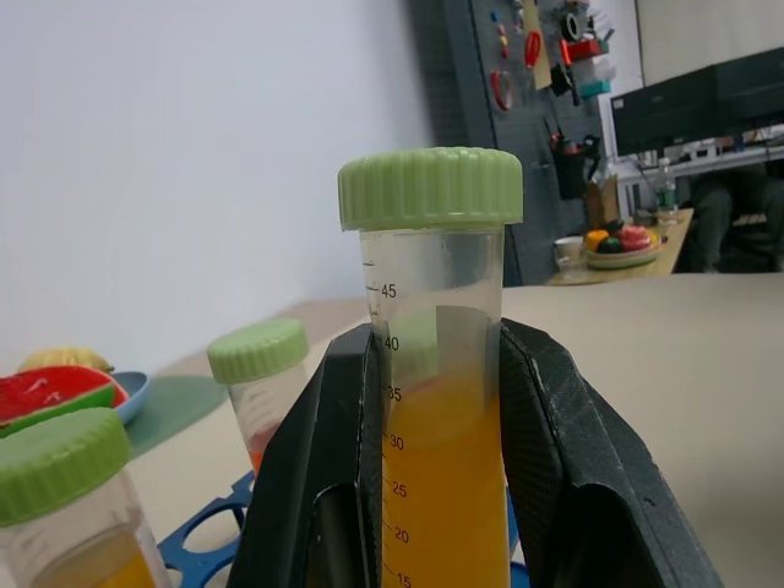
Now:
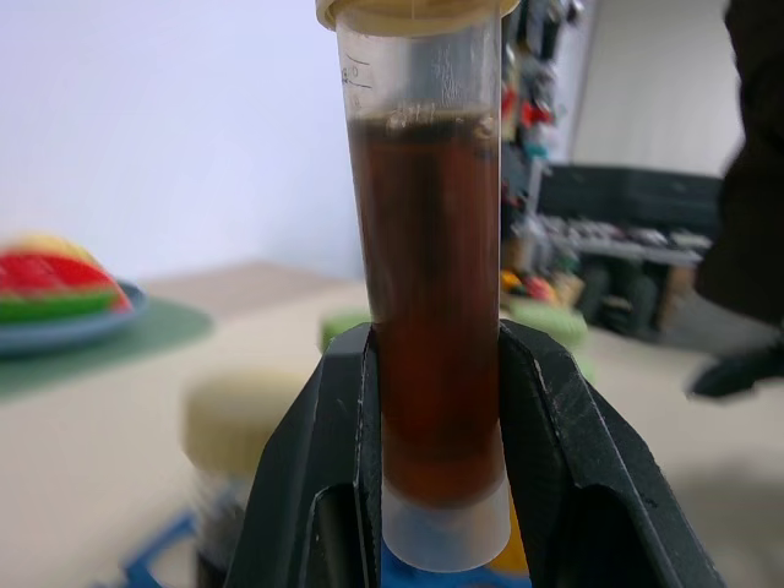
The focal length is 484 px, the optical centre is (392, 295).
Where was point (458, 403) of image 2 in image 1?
moved
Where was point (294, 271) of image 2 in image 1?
[335, 302]
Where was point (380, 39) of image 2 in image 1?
moved
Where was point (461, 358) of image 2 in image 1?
moved
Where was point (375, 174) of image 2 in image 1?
moved
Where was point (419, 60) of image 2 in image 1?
moved
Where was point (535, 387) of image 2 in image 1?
on the gripper
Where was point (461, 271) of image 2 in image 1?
moved
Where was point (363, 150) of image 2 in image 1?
moved
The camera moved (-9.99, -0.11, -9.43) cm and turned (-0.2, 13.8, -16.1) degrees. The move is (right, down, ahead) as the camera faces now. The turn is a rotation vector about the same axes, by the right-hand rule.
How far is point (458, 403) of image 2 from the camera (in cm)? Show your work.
Same point in image 1: it moved, so can't triangulate
Depth ≈ 8.4 cm
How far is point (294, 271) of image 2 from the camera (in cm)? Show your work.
Same point in image 1: (335, 302)
Lens distortion: small
Without the rotation = (335, 302) rotated by (0.2, -13.8, 16.1) degrees = (213, 267)
Shift in x = 213 - 294 = -81 px
Pixels from centre = 213 - 392 = -179 px
Depth = (focal length * move right - pixels from centre * move ahead) / shift = (484 * (-9.99) - (-179) * (-9.43)) / (-81) = (-4835.16 - 1687.97) / (-81) = -6523.13 / (-81) = 80.5 cm
